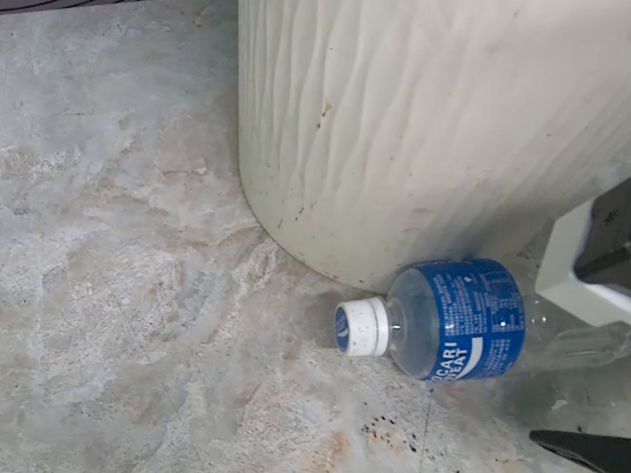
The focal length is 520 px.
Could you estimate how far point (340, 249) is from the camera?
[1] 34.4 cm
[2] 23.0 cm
1
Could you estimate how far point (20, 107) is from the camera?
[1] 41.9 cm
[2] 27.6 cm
1
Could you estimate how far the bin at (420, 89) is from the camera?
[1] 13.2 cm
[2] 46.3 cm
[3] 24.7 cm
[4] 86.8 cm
3
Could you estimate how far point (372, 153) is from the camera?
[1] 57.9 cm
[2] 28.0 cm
2
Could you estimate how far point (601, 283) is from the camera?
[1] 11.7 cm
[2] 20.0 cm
2
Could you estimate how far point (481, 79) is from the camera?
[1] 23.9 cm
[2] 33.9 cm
1
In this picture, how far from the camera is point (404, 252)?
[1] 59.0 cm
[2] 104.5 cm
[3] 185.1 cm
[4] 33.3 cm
4
